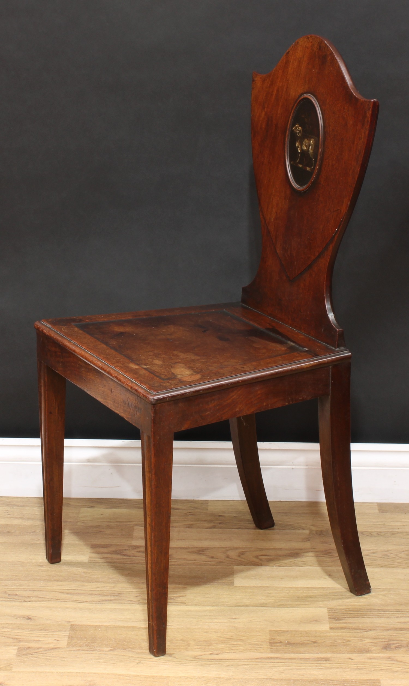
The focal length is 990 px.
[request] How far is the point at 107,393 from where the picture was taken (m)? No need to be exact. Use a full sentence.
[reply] The estimated depth of the point at 107,393 from the camera is 1.6 m.
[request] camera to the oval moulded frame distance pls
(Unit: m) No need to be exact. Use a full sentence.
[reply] The range from the camera to the oval moulded frame is 1.6 m.
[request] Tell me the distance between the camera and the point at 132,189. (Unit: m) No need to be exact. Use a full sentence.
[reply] From the lens, the point at 132,189 is about 1.9 m away.
